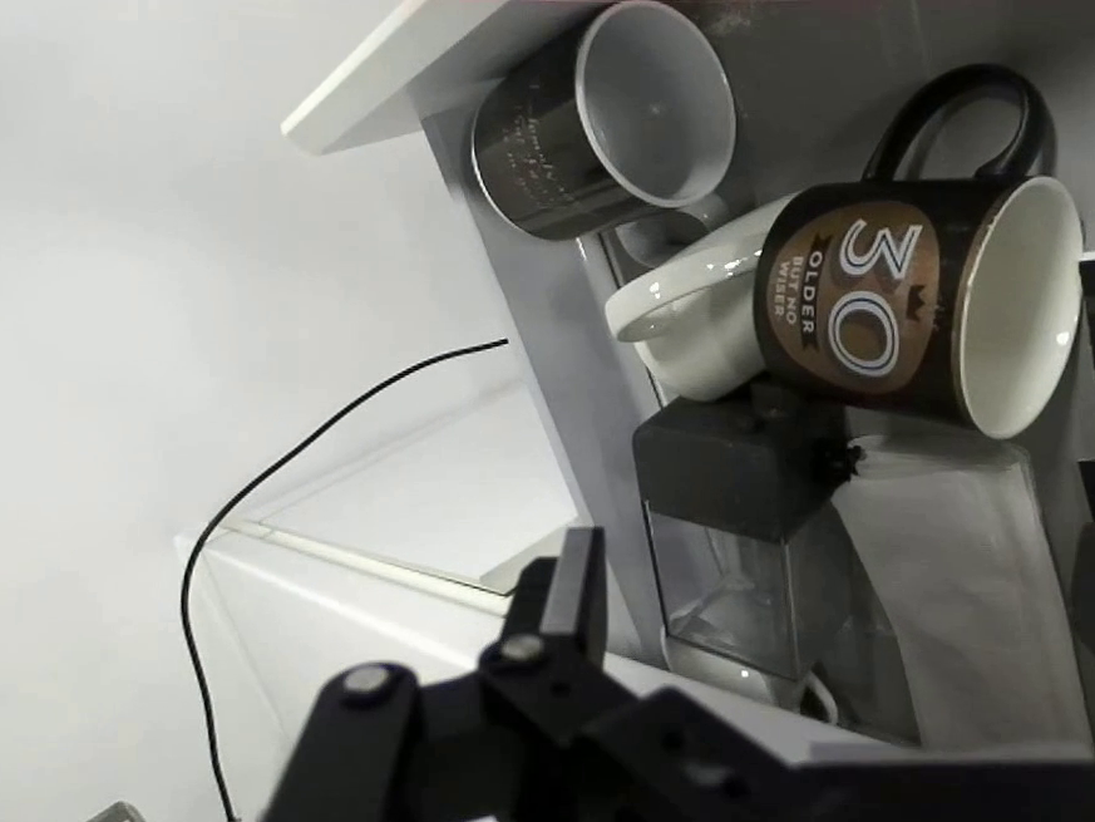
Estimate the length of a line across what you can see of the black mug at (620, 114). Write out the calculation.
Actual span ≈ 12.9 cm
Edge pixels: (473, 164), (726, 80)
Apparent span = √((726 − 473)² + (164 − 80)²) = 267 px
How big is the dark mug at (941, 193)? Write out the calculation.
Actual span ≈ 12.9 cm
Edge pixels: (892, 408), (970, 67)
Apparent span = √((970 − 892)² + (408 − 67)²) = 350 px
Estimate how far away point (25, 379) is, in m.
0.872
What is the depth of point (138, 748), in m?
0.934
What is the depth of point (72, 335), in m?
0.894
